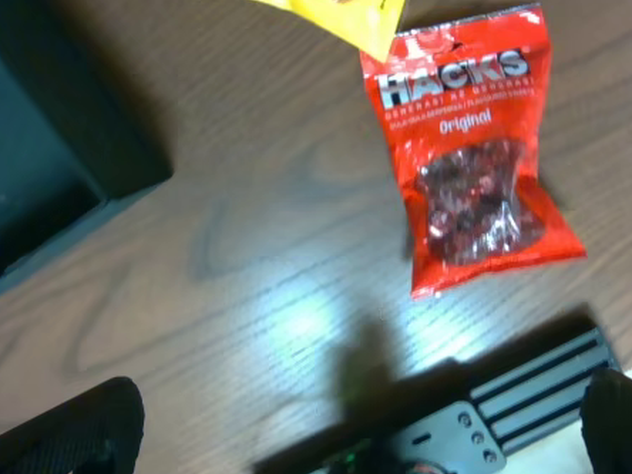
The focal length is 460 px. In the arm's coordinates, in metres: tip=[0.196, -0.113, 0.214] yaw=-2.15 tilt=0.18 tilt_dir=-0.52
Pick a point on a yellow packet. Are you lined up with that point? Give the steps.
Yellow packet: at (352, 9)
Going straight down, the gripper lands at: (361, 205)
Offset right in the picture ≈ -0.006 m
Offset up in the picture ≈ 0.117 m
Picture right, in the arm's axes = (cos(yaw), sin(yaw)) = (cos(-2.15), sin(-2.15)) = (-0.547, -0.837)
Picture up, in the arm's axes = (-sin(yaw), cos(yaw)) = (0.837, -0.547)
Move = offset right × picture right + offset up × picture up = -0.006 × (-0.547, -0.837) + 0.117 × (0.837, -0.547) = (0.101, -0.059) m
New position = tip + move = (0.196, -0.113) + (0.101, -0.059) = (0.297, -0.172) m
Distance to move = √(0.101² + (-0.059)²) = 0.117 m
Lined up (within 0.02 m)? 0.117 ≥ 0.02, so no
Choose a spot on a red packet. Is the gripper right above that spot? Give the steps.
Red packet: at (456, 88)
Going straight down, the gripper lands at: (361, 205)
Offset right in the picture ≈ 0.055 m
Offset up in the picture ≈ 0.074 m
Picture right, in the arm's axes = (cos(yaw), sin(yaw)) = (cos(-2.15), sin(-2.15)) = (-0.547, -0.837)
Picture up, in the arm's axes = (-sin(yaw), cos(yaw)) = (0.837, -0.547)
Move = offset right × picture right + offset up × picture up = 0.055 × (-0.547, -0.837) + 0.074 × (0.837, -0.547) = (0.032, -0.087) m
New position = tip + move = (0.196, -0.113) + (0.032, -0.087) = (0.228, -0.200) m
Distance to move = √(0.032² + (-0.087)²) = 0.093 m
Lined up (within 0.02 m)? 0.093 ≥ 0.02, so no
